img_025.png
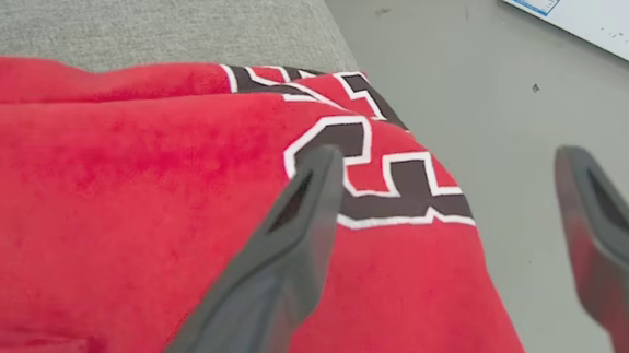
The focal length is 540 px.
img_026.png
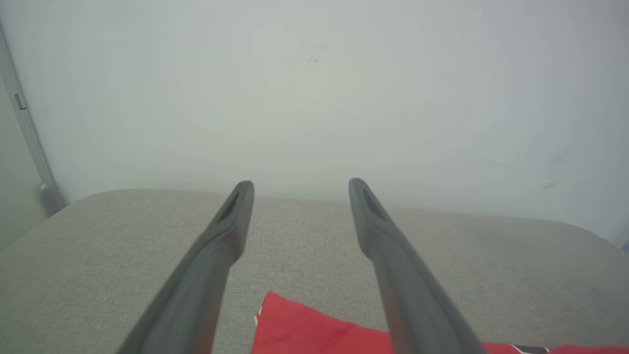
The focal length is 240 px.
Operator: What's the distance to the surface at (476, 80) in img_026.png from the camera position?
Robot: 56.2 cm
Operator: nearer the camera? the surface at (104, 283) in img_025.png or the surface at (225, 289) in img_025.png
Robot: the surface at (225, 289) in img_025.png
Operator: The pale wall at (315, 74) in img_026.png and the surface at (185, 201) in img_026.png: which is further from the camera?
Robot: the pale wall at (315, 74) in img_026.png
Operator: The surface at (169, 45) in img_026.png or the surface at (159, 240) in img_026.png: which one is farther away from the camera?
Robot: the surface at (169, 45) in img_026.png
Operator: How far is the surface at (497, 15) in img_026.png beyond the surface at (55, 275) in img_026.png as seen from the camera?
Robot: 24.6 cm
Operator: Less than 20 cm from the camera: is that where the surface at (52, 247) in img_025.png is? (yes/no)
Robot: yes
